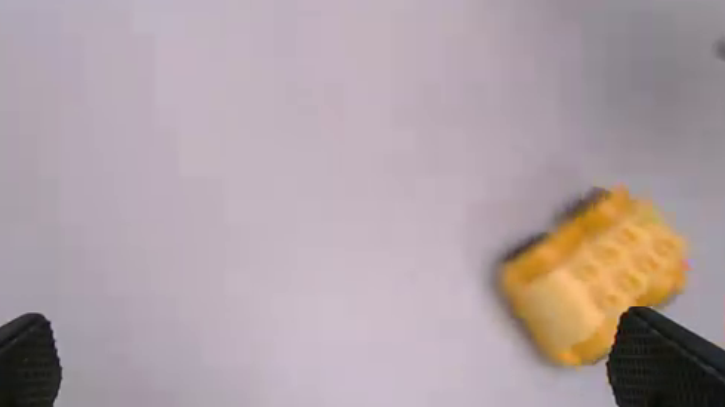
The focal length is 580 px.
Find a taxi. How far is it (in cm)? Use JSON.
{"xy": [598, 274], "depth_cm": 27.3}
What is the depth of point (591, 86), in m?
0.375
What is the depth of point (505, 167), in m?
0.333
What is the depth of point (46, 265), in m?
0.254
